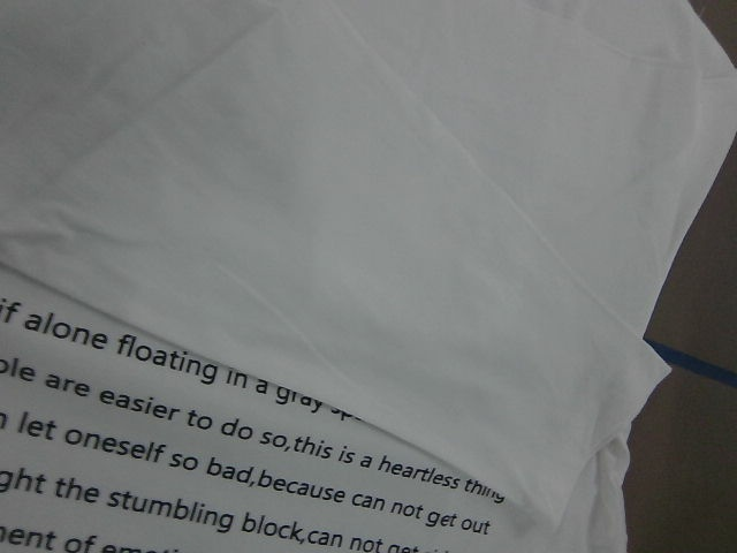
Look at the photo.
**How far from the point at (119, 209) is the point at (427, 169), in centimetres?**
That's roughly 15.1 centimeters.

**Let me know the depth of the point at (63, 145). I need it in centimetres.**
That's 22.4 centimeters.

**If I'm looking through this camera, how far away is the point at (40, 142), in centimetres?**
Roughly 22.1 centimeters from the viewpoint.

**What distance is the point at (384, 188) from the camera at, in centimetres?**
Looks like 27.5 centimeters.

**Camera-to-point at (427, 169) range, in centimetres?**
That's 28.4 centimeters.

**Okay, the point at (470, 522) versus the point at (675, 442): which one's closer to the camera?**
Going with the point at (470, 522).

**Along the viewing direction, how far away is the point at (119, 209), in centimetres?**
23.0 centimeters.

